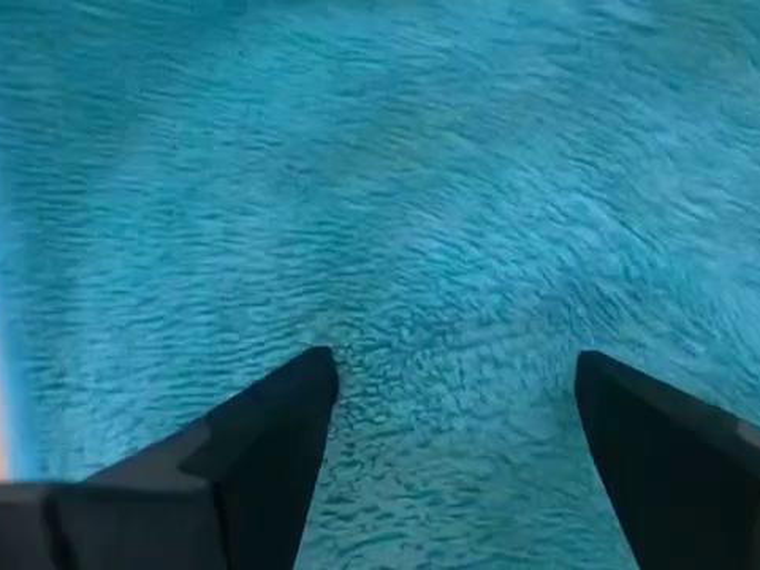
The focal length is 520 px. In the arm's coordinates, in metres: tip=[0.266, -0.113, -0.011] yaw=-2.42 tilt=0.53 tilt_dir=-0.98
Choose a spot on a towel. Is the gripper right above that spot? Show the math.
Towel: pixel (477, 187)
Where the gripper would land: (467, 374)
Offset right in the picture: about 0.002 m
Offset up in the picture: about 0.040 m
Picture right, in the arm's axes = (cos(yaw), sin(yaw)) = (cos(-2.42), sin(-2.42)) = (-0.751, -0.661)
Picture up, in the arm's axes = (-sin(yaw), cos(yaw)) = (0.661, -0.751)
Move = offset right * picture right + offset up * picture up = 0.002 * (-0.751, -0.661) + 0.040 * (0.661, -0.751) = (0.025, -0.031) m
Goal = tip + move = (0.266, -0.113) + (0.025, -0.031) = (0.291, -0.144) m
Distance to move = sqrt(0.025^2 + (-0.031)^2) = 0.040 m
Lined up (within 0.02 m)? 0.040 >= 0.02, so no
